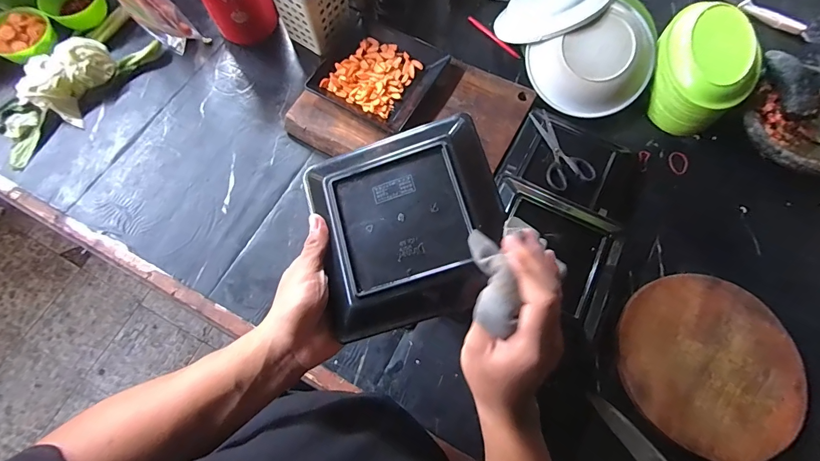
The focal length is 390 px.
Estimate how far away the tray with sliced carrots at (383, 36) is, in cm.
71.9
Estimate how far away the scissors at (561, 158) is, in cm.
65.0
